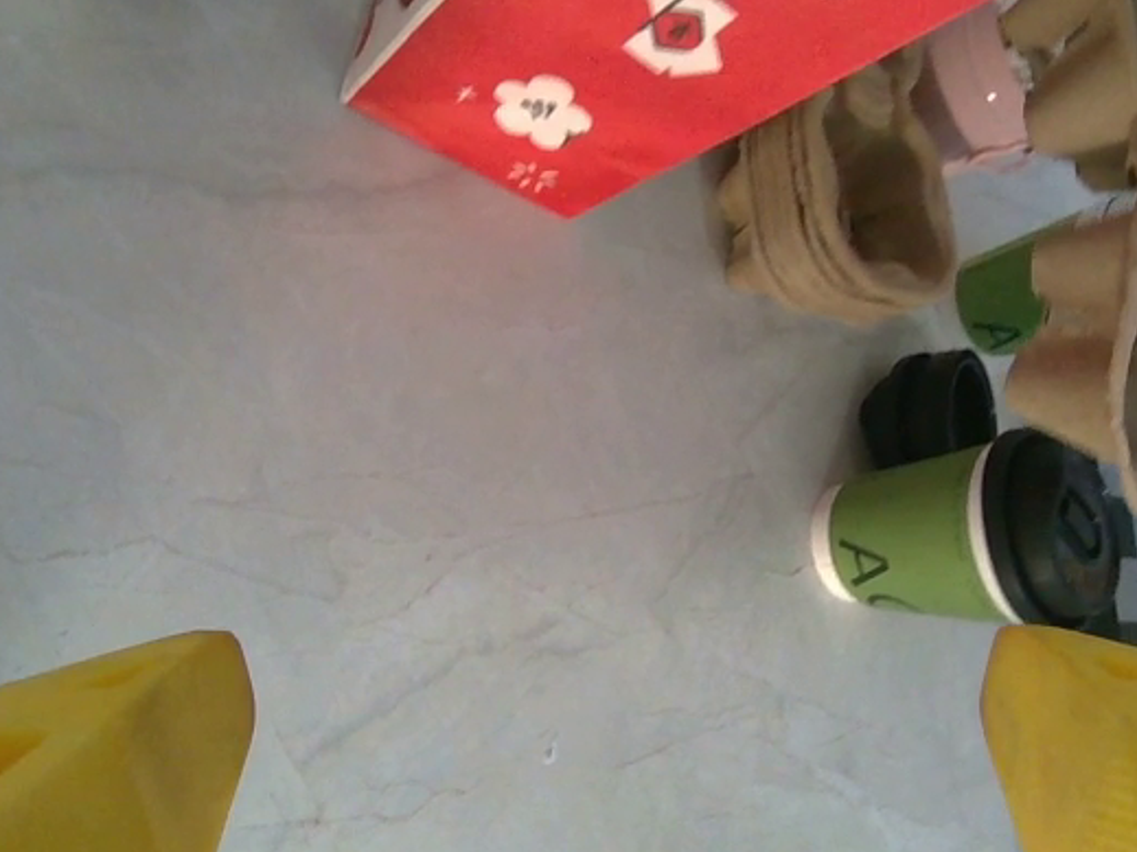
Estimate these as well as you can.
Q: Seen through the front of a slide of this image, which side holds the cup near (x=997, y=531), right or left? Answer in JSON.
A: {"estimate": "right"}
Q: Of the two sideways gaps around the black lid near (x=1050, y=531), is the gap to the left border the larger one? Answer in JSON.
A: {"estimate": "yes"}
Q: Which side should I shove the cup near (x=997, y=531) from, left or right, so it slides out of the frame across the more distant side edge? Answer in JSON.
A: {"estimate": "right"}
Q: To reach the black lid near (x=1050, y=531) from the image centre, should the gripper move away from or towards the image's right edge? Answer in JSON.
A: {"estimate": "towards"}
